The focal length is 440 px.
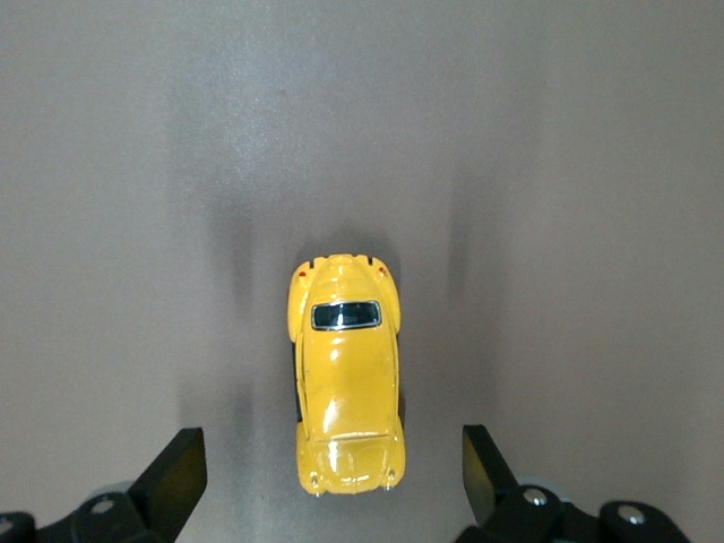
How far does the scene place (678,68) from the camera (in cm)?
20.4

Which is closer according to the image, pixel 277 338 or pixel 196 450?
pixel 196 450

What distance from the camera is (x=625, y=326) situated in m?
0.22

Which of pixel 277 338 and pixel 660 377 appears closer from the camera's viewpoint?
pixel 277 338

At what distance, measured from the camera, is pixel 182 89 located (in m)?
0.18

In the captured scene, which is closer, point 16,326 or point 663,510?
point 16,326

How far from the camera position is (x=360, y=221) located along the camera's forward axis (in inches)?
7.87

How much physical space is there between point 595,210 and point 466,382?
0.10 m

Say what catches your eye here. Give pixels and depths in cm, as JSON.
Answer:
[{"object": "yellow beetle car", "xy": [345, 379], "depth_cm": 17.6}]

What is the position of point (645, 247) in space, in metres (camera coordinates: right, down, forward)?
(0.139, -0.013, 0.215)

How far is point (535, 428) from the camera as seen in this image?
223mm

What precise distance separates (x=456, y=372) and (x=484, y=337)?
2.2 cm

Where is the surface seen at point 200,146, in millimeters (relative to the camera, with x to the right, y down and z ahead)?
(-71, -55, 188)

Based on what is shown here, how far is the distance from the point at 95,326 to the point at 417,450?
163mm

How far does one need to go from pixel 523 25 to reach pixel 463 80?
0.04 metres

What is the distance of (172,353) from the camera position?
0.654 ft

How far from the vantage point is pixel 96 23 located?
0.18 metres

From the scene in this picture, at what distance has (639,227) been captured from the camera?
21.3 cm
